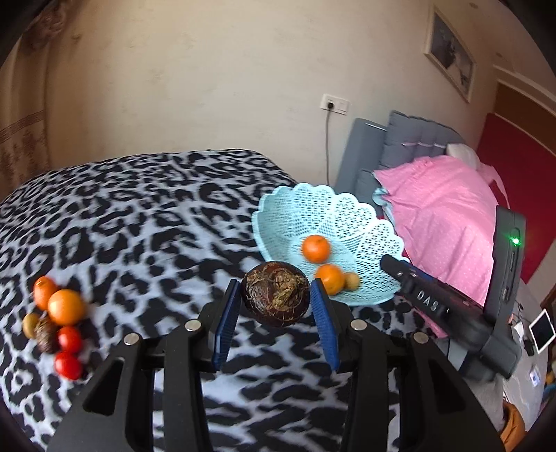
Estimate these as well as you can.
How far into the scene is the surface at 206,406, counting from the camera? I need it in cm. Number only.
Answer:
12.7
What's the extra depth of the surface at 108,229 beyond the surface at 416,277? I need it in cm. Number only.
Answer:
10.3
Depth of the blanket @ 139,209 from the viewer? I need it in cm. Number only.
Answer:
28.6
